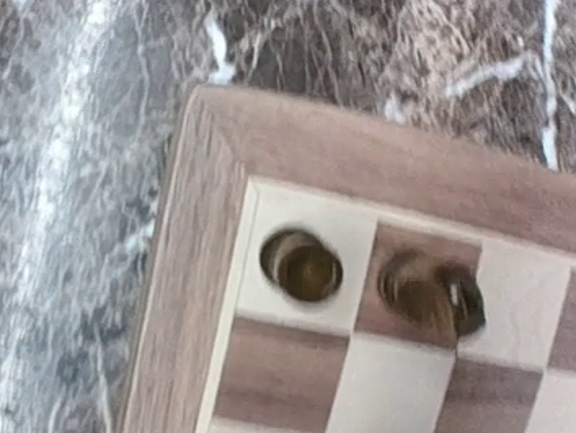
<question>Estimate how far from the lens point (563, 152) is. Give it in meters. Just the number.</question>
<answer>0.179</answer>
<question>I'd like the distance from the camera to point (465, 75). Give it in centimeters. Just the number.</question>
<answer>17.4</answer>
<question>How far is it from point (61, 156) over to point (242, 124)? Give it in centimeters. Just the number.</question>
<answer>6.2</answer>
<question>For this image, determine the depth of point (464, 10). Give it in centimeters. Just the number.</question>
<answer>17.5</answer>
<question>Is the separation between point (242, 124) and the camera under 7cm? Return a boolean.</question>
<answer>false</answer>
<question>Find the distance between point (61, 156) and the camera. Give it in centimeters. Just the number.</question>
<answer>15.9</answer>
